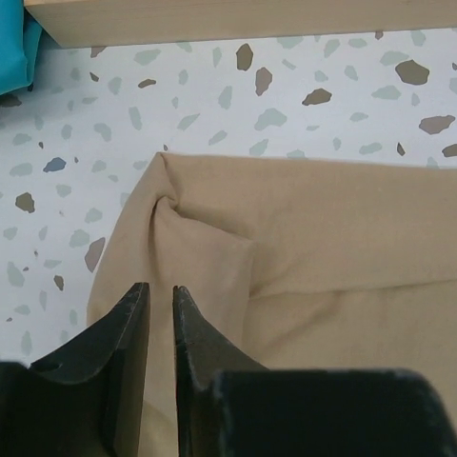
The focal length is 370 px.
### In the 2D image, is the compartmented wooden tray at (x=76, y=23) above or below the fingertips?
above

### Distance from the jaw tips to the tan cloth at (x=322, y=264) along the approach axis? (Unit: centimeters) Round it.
about 7 centimeters

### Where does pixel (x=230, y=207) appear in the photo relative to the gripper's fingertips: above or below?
above

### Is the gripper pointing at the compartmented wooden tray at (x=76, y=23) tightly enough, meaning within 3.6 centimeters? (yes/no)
no

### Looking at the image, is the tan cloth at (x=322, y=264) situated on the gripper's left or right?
right

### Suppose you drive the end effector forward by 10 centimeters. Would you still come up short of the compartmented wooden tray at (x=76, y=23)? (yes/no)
yes

